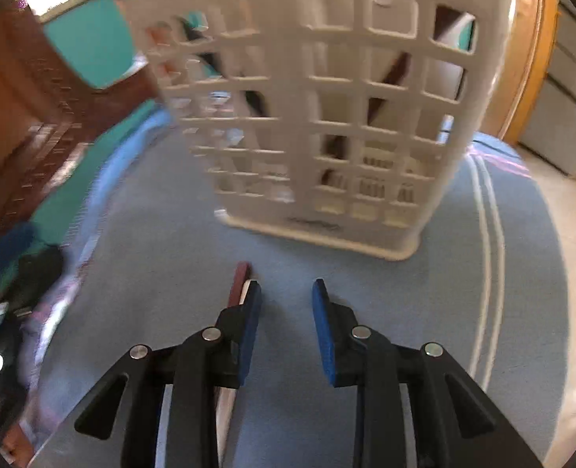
Is the surface at <85, 257> nearer the camera than the surface at <401, 340> is? (Y/N)
=> N
How far off is the surface at <348, 339> from whoever took this picture, in cm?
=> 7.6
The surface at <197, 321> is how far from the camera, in cm?
=> 10.9
How far does the surface at <483, 175> lie from the point of view of this shot, in cm?
=> 14.5
which is deeper the surface at <203, 360> or the surface at <439, 257>
=> surface at <439, 257>
